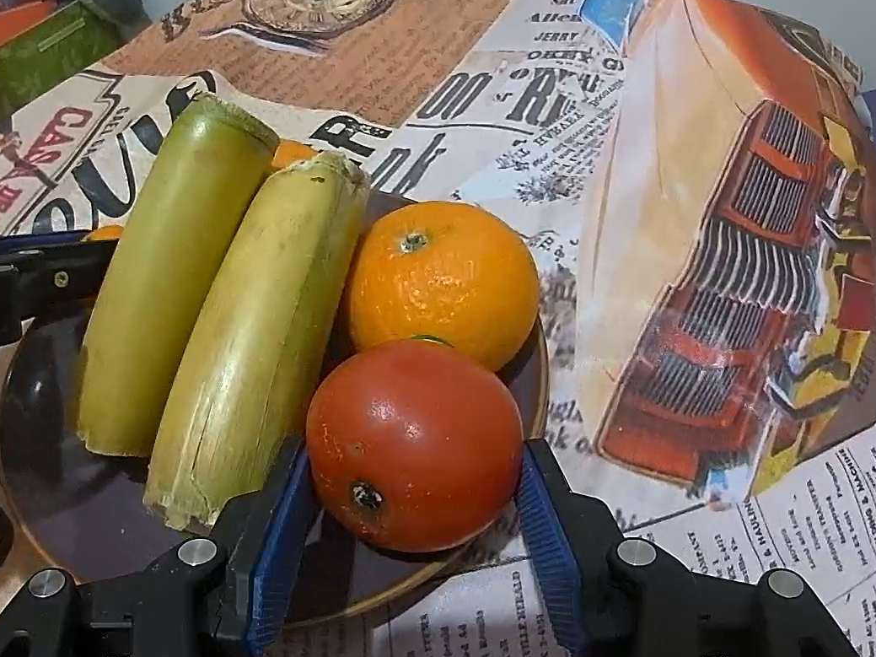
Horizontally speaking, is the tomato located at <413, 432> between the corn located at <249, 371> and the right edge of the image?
yes
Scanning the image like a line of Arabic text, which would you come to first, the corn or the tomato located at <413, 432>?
the tomato
